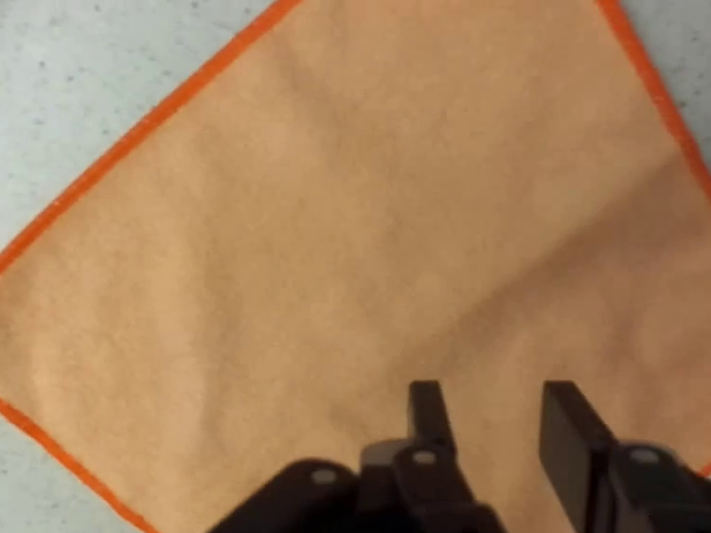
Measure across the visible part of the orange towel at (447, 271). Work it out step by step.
True size ≈ 27.9 cm
Edge pixels: (84, 481), (688, 133)
Size in pixels = √((688 - 84)² + (481 - 133)²) = 697 px
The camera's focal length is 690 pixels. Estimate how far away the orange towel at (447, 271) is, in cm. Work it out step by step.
Depth = focal length · true size / size in pixels = 690 · 27.9 / 697 = 27.6 cm
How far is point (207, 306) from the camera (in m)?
0.272
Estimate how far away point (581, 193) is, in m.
0.264
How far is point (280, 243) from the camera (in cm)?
26.3
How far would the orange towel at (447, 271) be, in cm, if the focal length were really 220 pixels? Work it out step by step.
Depth = focal length · true size / size in pixels = 220 · 27.9 / 697 = 8.8 cm
